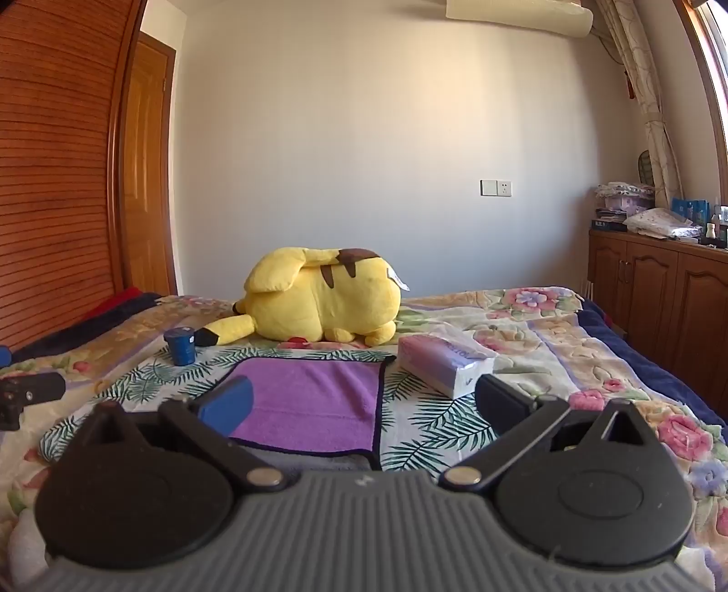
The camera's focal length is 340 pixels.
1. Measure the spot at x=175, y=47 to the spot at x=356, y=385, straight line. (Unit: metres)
Roughly 2.434 metres
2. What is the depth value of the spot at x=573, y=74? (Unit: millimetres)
Roughly 1357 millimetres
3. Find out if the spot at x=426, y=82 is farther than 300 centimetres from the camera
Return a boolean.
False
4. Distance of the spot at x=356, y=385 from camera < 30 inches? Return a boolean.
True
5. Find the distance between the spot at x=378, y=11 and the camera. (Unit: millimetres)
Roughly 1407 millimetres
